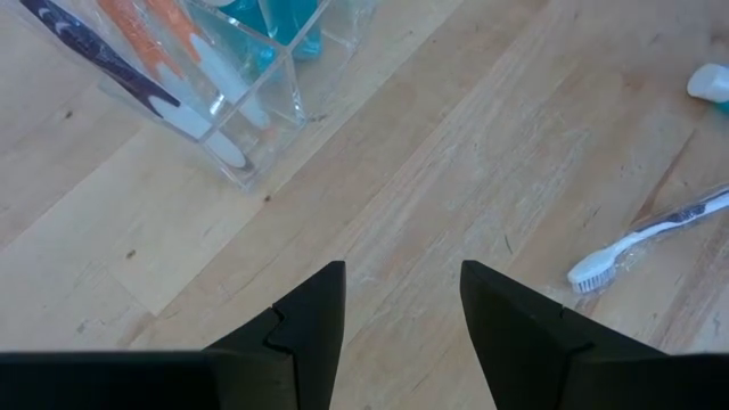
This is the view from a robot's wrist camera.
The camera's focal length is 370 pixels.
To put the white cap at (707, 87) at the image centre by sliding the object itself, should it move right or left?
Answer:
Left.
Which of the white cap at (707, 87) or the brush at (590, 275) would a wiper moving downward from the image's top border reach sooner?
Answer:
The white cap.
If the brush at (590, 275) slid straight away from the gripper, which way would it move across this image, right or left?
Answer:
Right.
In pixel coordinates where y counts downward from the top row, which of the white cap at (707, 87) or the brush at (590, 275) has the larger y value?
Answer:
The brush.
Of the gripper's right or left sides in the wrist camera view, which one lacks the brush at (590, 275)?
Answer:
Left.
